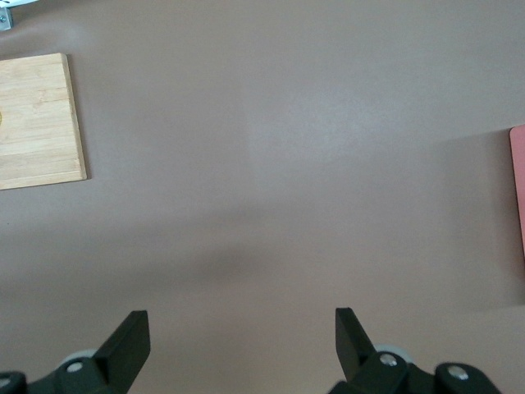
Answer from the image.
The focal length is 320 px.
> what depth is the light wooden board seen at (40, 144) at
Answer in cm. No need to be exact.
61 cm
